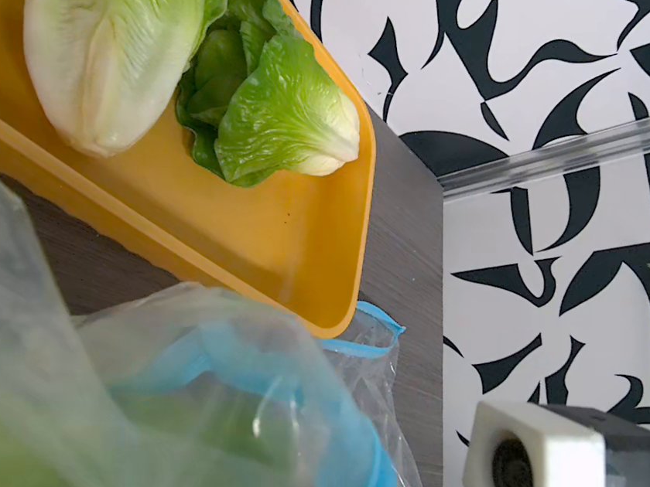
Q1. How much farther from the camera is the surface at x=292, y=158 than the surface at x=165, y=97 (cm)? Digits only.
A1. 12.5

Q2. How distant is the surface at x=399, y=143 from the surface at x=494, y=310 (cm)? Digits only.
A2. 27.7

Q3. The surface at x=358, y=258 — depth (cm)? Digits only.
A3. 48.4

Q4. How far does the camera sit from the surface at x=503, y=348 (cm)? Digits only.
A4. 75.4

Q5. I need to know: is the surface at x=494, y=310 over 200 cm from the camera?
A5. Nope.

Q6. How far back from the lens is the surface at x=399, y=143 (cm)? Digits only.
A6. 77.9

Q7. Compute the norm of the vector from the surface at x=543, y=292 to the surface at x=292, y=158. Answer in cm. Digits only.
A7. 48.4

